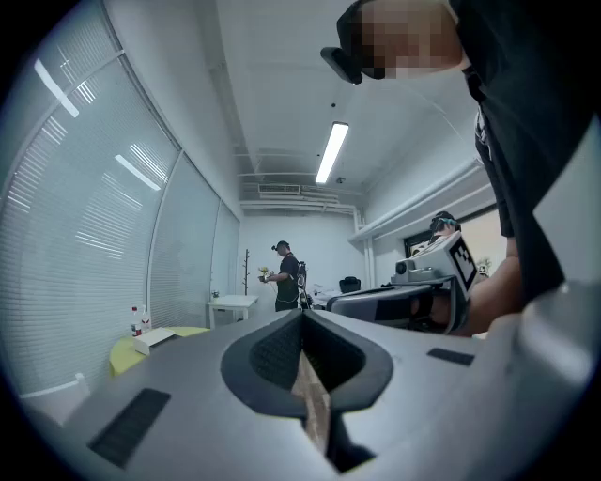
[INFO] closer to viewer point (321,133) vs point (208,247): Point (208,247).
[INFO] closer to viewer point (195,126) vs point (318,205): Point (195,126).
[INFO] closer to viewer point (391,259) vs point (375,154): Point (375,154).
